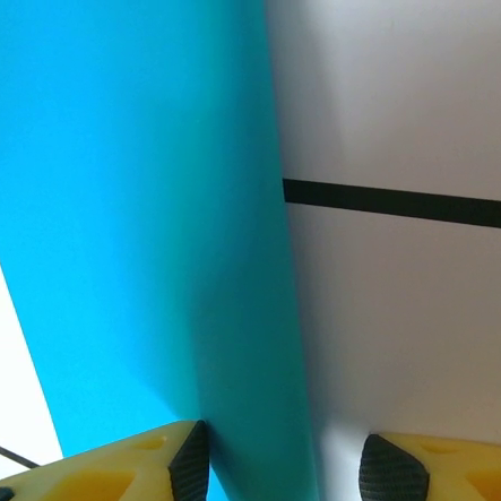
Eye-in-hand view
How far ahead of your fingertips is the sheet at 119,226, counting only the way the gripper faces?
10 millimetres.
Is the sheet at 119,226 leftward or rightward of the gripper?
Left.
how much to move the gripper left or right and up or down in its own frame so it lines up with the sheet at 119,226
33 millimetres to the left, 44 millimetres up.
